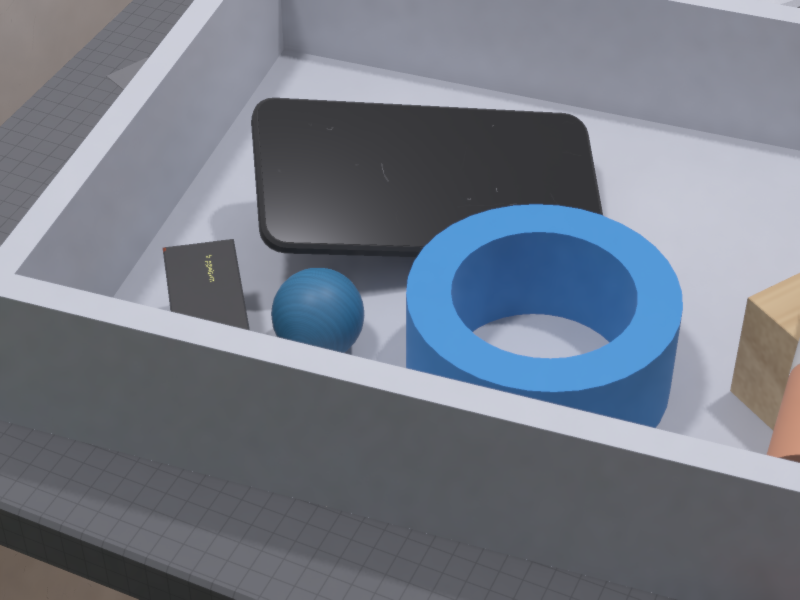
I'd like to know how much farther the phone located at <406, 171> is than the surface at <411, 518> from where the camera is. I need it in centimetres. 10.4
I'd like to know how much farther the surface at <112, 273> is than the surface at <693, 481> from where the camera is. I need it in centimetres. 15.9
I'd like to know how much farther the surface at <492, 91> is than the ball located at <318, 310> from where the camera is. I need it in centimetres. 17.1
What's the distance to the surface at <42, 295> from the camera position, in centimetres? 64.5
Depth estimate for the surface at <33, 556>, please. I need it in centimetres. 68.1
